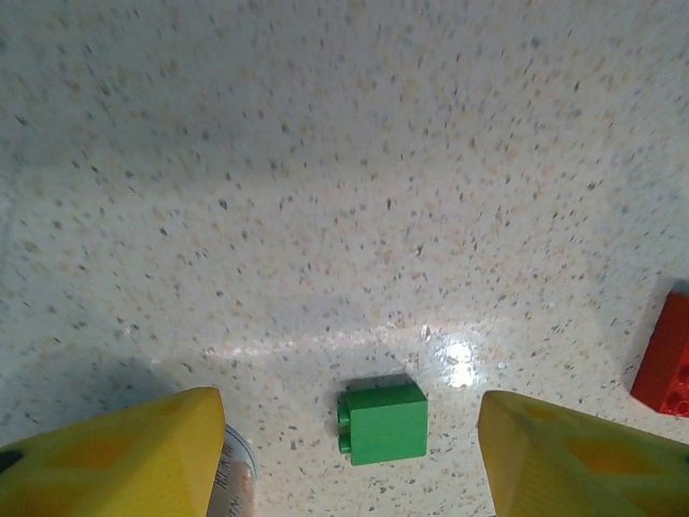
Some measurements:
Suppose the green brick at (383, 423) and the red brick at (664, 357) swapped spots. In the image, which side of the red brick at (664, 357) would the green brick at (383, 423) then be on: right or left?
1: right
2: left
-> 1
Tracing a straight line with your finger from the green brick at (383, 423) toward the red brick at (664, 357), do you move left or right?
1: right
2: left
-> 1
